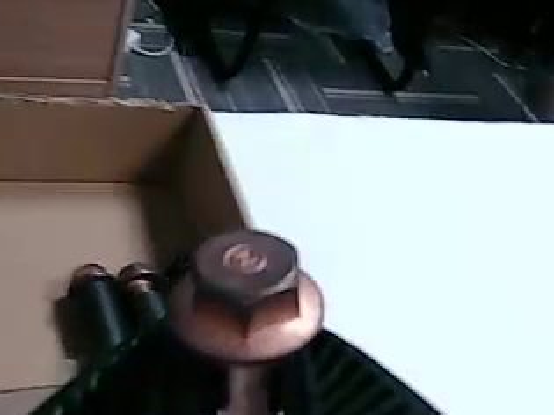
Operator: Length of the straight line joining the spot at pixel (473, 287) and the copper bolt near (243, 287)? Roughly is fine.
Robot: 34cm or so.
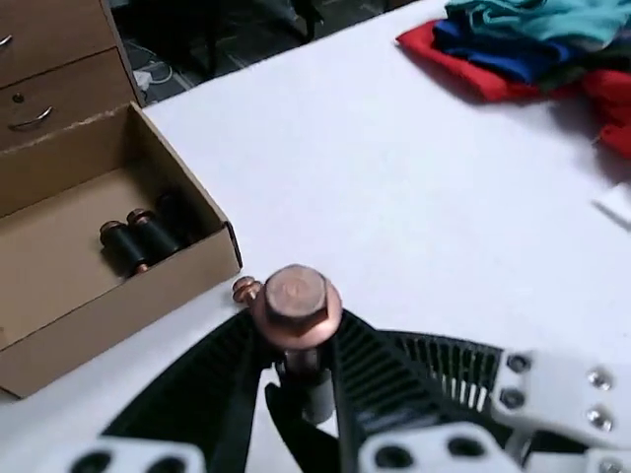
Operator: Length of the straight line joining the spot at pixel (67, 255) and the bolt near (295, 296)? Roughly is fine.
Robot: 27cm or so.
